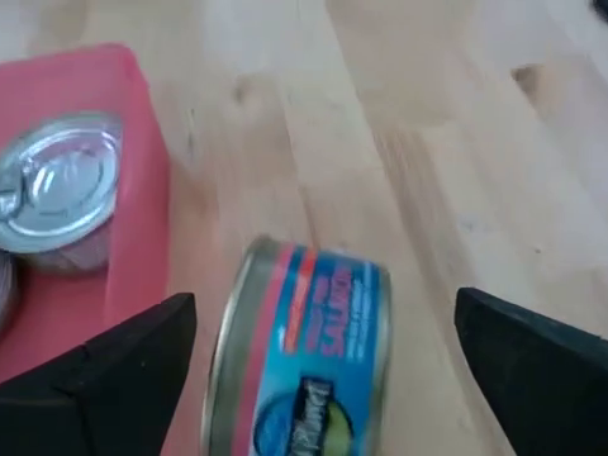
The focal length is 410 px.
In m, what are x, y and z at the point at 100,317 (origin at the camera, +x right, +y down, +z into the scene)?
(-0.101, 0.045, 0.199)

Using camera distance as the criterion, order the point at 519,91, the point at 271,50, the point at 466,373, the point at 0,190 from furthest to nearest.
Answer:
the point at 271,50 → the point at 519,91 → the point at 0,190 → the point at 466,373

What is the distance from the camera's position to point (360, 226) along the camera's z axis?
8.37 inches

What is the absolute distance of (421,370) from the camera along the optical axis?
0.581 ft

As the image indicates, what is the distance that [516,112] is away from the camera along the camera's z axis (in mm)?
240

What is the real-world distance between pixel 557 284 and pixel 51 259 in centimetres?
23.5

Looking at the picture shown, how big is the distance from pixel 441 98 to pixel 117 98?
0.186 metres

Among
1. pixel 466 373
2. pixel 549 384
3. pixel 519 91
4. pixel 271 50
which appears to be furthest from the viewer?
pixel 271 50

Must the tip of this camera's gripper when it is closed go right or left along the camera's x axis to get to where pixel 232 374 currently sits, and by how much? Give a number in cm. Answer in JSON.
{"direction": "left", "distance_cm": 2.4}

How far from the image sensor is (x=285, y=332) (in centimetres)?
10.8

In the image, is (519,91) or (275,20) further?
(275,20)

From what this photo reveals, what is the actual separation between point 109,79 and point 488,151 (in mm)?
206

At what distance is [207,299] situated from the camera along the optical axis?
199 millimetres

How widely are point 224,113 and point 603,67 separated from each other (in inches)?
9.02

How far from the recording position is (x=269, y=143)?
243 mm

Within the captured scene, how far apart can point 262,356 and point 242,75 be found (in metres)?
0.217

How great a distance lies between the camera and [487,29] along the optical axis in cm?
27.4

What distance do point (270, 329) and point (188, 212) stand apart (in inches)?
5.27

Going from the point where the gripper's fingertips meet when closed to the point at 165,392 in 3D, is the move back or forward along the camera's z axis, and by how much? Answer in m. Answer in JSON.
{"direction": "back", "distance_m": 0.025}

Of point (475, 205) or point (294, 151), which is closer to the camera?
point (475, 205)

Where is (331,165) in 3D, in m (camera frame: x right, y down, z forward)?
(0.015, -0.035, 0.232)

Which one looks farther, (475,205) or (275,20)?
(275,20)

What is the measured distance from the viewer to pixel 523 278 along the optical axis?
7.61 inches

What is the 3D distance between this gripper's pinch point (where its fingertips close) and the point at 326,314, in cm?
0.4

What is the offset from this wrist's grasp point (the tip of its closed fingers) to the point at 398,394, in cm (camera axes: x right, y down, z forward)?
(3.4, 5.0, 6.4)

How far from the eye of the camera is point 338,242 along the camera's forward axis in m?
0.209

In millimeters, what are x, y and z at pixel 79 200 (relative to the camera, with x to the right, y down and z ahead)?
(-108, -13, 191)
